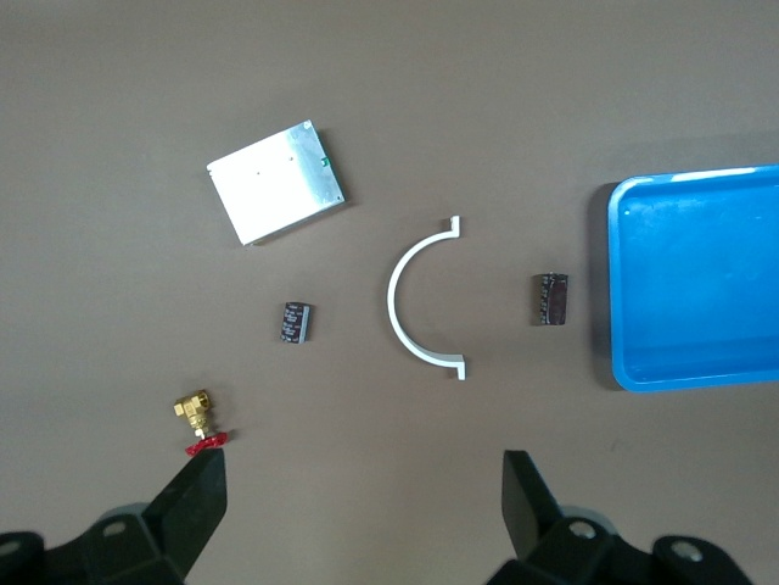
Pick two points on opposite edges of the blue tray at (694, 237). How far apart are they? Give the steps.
Actual size ≈ 26.1 cm
Opposite edges: (692, 172), (699, 386)
Size in the image = √((699 − 692)² + (386 − 172)²) = 214 px
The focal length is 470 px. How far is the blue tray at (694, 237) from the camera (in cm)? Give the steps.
Distance from the camera = focal length × actual size / size in the image = 470 × 26.1 / 214 = 57.3 cm
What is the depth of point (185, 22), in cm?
55.0
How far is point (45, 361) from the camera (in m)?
0.60
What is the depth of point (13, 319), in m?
0.59
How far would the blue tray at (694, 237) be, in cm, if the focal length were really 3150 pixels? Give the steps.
Distance from the camera = focal length × actual size / size in the image = 3150 × 26.1 / 214 = 384.2 cm
